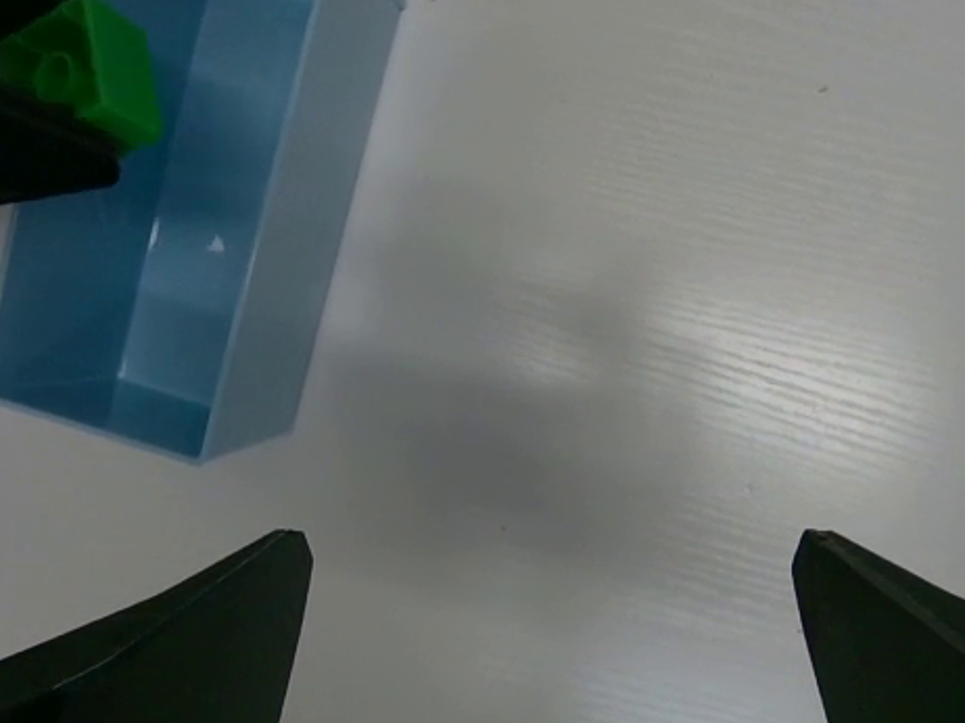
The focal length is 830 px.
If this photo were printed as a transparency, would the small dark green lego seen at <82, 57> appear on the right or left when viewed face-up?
left
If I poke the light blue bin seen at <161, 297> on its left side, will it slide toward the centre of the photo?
yes
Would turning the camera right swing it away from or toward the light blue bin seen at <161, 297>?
away from
